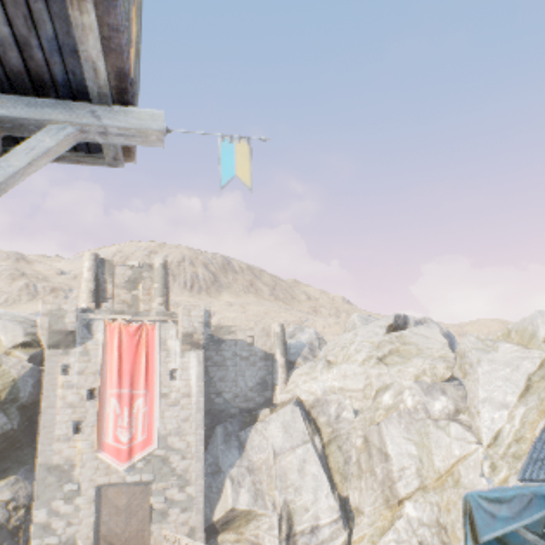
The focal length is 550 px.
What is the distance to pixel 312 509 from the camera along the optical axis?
33666 mm

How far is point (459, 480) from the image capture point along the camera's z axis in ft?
95.2

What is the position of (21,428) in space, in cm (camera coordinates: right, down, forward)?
(-1428, 926, 3515)

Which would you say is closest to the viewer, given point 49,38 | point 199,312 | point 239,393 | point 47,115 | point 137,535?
point 49,38

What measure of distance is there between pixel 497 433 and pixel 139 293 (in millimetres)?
27040

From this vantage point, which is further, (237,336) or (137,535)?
(237,336)

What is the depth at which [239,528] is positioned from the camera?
34290 mm

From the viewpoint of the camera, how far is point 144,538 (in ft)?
108

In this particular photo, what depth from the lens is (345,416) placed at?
37.9 metres

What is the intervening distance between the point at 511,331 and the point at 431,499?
12961 mm

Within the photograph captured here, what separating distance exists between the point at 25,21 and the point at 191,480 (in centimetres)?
3386

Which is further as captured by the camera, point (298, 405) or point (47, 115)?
point (298, 405)

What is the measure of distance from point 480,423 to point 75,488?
907 inches

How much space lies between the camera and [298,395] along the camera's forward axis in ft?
131

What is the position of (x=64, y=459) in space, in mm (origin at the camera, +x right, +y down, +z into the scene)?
(-11246, 10577, 33065)

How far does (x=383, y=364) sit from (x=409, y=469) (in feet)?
30.7

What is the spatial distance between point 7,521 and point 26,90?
33.9 meters

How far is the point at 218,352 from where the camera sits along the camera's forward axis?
40.8 meters

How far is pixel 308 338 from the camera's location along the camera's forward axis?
44.9m

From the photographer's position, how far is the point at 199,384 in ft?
120

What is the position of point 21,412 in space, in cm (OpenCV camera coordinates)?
(-1438, 840, 3542)

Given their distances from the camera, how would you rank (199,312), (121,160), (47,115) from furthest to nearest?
(199,312) → (121,160) → (47,115)

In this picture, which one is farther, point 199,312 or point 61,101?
point 199,312
